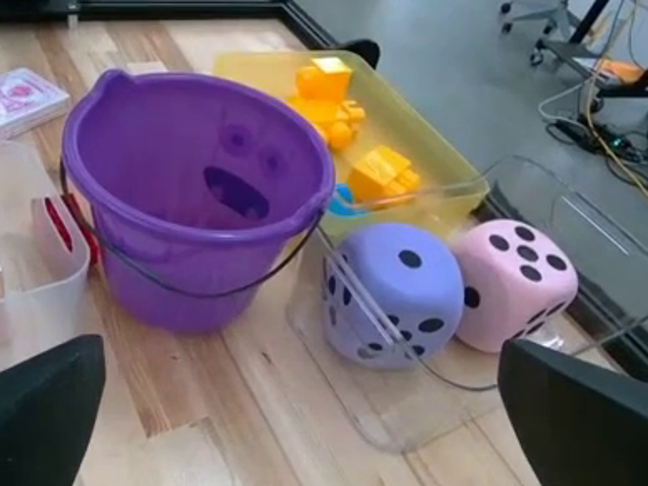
Could you tell me how far to the left or right the purple die at (399,261) is from the fingers? In mm, please. Number only. Use signs: + is right.
Answer:
90
how far is the hand from the pink die at (518,274) at the finger tips
In mm, please. Number only.
Answer:
341
What's the camera depth reading for the purple die at (399,261)? In mm, please. Number only.
Answer:
376
